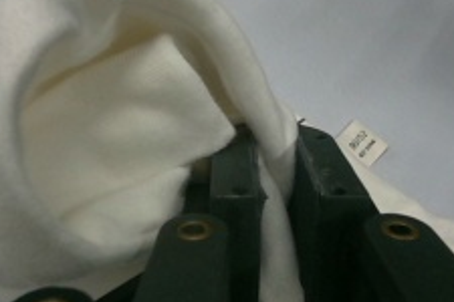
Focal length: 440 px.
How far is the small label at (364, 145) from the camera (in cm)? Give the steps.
True size ≈ 2.2 cm
Endpoints: (343, 129), (378, 156)
Size in pixels = √((378 − 343)² + (156 − 129)²) = 44 px
Depth = focal length × true size / size in pixels = 440 × 2.2 / 44 = 22.0 cm
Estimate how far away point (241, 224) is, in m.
0.078
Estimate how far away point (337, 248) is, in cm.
7.8
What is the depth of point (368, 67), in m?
0.257
